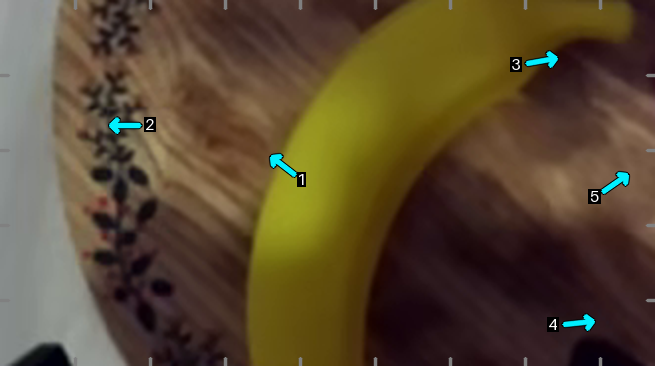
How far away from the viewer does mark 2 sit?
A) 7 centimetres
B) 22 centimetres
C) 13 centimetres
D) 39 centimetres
B

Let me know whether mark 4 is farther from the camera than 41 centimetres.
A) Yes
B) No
B

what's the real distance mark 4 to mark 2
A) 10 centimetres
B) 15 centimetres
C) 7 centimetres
B

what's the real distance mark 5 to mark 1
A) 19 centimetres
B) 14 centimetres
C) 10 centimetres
C

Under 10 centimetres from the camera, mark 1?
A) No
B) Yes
A

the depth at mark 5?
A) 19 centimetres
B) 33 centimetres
A

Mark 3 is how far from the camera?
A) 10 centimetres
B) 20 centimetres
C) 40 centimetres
B

